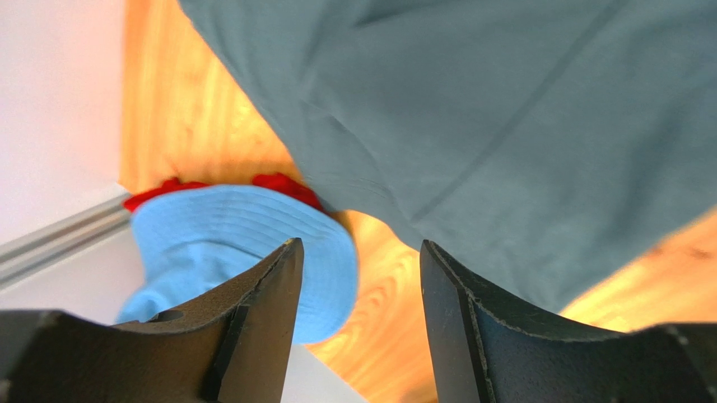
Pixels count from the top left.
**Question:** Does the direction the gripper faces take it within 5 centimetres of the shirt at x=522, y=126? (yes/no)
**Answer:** No

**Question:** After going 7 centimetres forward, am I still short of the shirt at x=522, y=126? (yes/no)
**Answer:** Yes

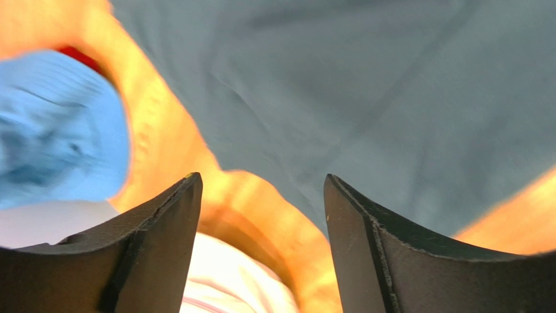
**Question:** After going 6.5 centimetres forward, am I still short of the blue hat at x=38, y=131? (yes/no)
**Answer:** Yes

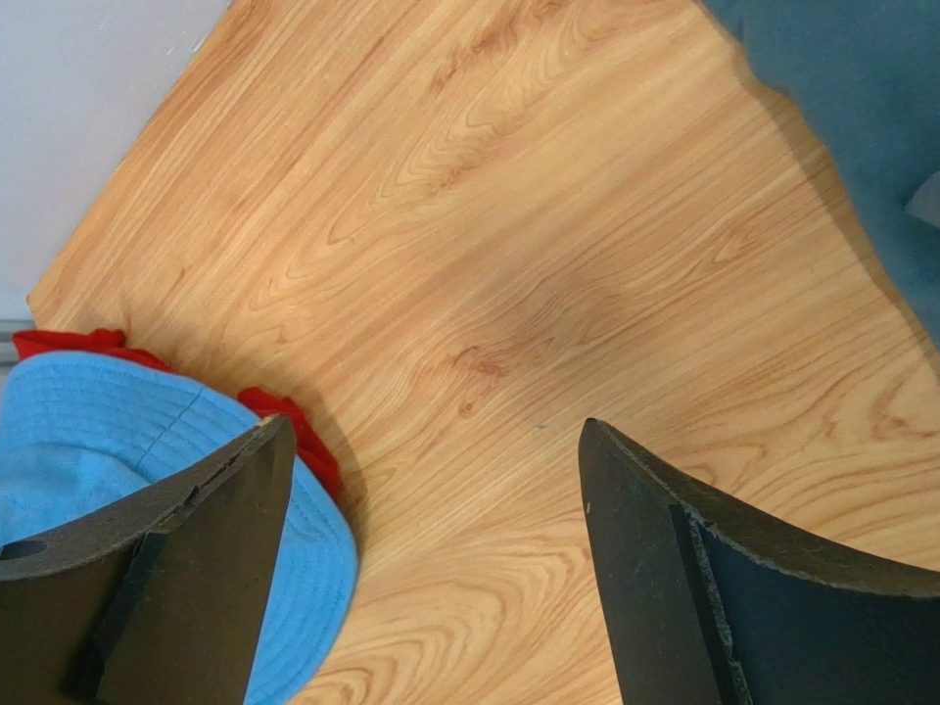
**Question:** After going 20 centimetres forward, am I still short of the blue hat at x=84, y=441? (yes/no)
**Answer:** No

